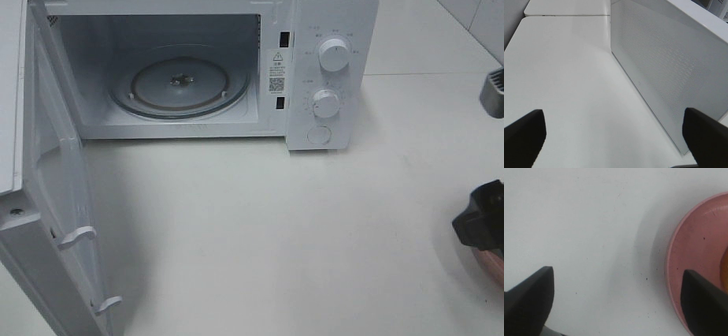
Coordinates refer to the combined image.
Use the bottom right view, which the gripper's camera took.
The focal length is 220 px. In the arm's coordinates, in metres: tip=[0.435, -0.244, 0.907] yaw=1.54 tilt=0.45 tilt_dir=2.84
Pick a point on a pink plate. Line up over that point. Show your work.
Pink plate: pixel (694, 243)
Where the gripper would land: (601, 259)
Offset right in the picture ≈ 0.118 m
Offset up in the picture ≈ 0.021 m
Picture right, in the arm's axes = (cos(yaw), sin(yaw)) = (cos(1.54), sin(1.54)) = (0.031, 1.000)
Picture up, in the arm's axes = (-sin(yaw), cos(yaw)) = (-1.000, 0.031)
Move = offset right × picture right + offset up × picture up = 0.118 × (0.031, 1.000) + 0.021 × (-1.000, 0.031) = (-0.017, 0.119) m
New position = tip + move = (0.435, -0.244) + (-0.017, 0.119) = (0.418, -0.125) m
Distance to move = √((-0.017)² + 0.119²) = 0.120 m
Lined up to begin with (within 0.02 m)? 0.120 ≥ 0.02, so no
